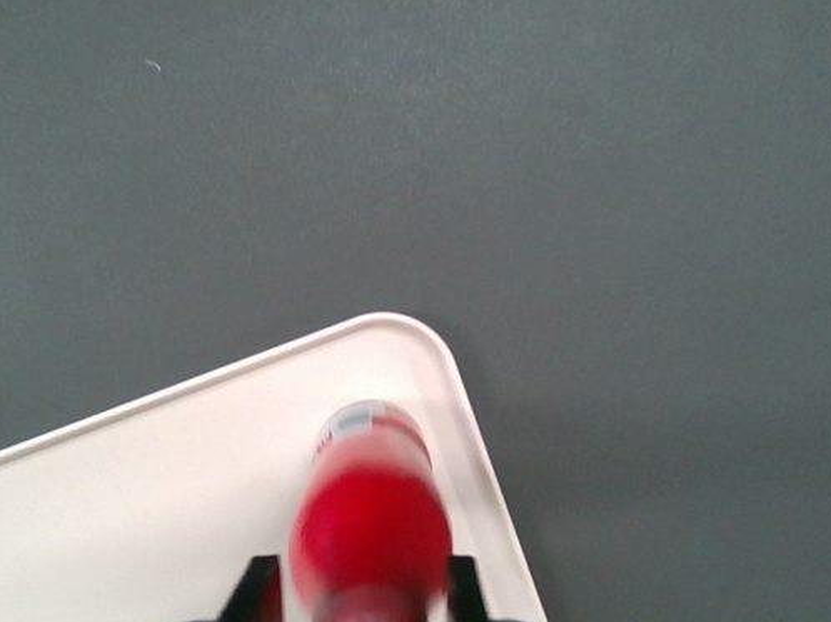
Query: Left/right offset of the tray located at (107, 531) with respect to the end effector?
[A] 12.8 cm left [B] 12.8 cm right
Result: [A]
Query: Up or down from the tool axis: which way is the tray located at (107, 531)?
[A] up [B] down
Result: [B]
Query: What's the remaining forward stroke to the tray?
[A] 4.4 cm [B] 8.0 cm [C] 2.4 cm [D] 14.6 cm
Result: [D]
